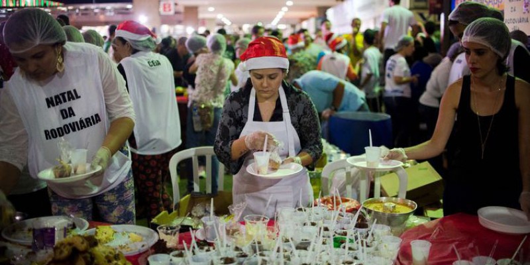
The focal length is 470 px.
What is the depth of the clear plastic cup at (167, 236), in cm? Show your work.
Edges: (168, 224), (168, 248)
True size ≈ 10.7 cm
Size in pixels = 248 − 224 = 24 px
Depth = focal length × true size / size in pixels = 470 × 10.7 / 24 = 209.5 cm
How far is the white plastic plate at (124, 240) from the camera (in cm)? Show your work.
Edges: (83, 232), (156, 232)
True size ≈ 34.5 cm
Size in pixels = 156 − 83 = 73 px
Depth = focal length × true size / size in pixels = 470 × 34.5 / 73 = 222.1 cm
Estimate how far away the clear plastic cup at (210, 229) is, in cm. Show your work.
Edges: (210, 215), (210, 242)
True size ≈ 12.4 cm
Size in pixels = 242 − 215 = 27 px
Depth = focal length × true size / size in pixels = 470 × 12.4 / 27 = 215.9 cm
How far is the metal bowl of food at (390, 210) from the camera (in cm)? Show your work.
Edges: (362, 203), (415, 211)
True size ≈ 28.5 cm
Size in pixels = √((415 − 362)² + (211 − 203)²) = 54 px
Depth = focal length × true size / size in pixels = 470 × 28.5 / 54 = 248.1 cm
